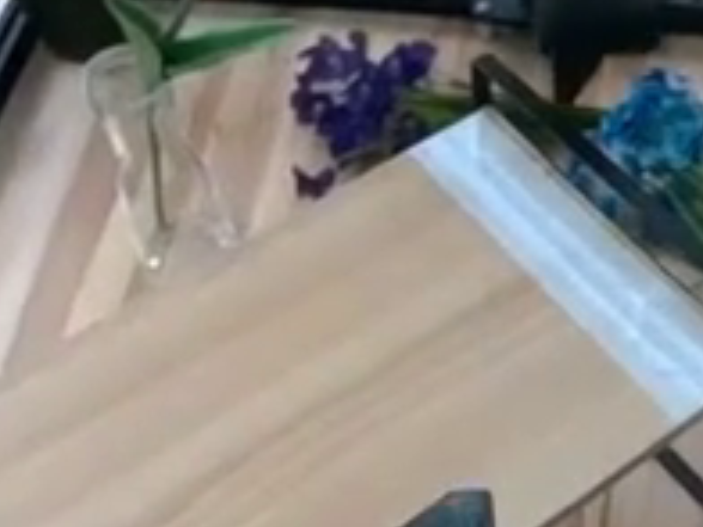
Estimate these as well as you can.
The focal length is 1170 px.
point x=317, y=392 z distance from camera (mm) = 496
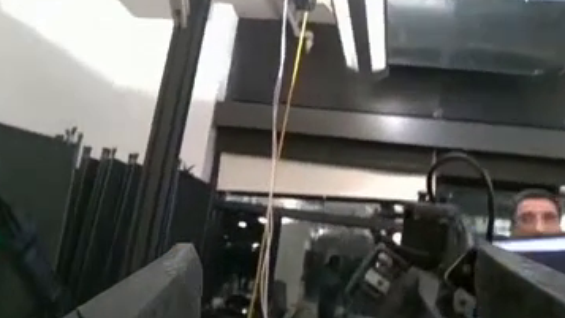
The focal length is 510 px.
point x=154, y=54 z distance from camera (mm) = 3574
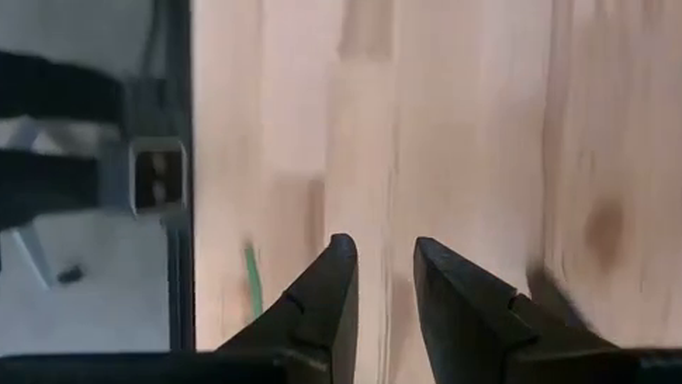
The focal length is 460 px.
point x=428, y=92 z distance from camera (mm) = 251
